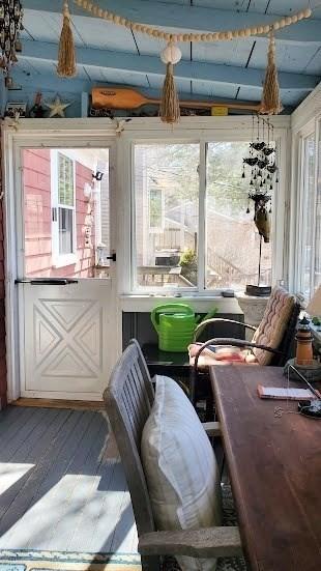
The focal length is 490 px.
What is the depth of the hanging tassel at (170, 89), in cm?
227.1
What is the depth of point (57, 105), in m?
3.859
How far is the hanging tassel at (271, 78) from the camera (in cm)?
207.6
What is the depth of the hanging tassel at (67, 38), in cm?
197.8
